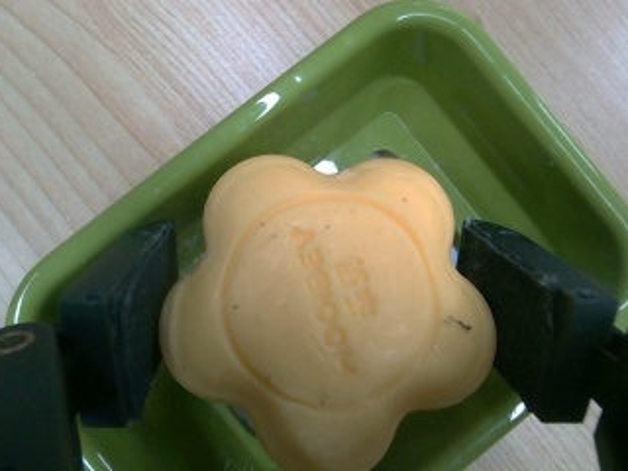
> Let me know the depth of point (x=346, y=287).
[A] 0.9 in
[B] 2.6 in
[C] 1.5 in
B
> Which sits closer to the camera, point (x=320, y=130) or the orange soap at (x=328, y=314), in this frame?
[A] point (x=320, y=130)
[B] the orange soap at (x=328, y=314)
B
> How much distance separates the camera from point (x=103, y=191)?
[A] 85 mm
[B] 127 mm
B
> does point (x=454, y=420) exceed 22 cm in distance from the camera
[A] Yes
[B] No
B
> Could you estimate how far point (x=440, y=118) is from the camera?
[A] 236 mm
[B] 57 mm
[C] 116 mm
C
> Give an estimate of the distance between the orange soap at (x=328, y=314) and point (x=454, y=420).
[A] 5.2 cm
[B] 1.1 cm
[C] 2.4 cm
A
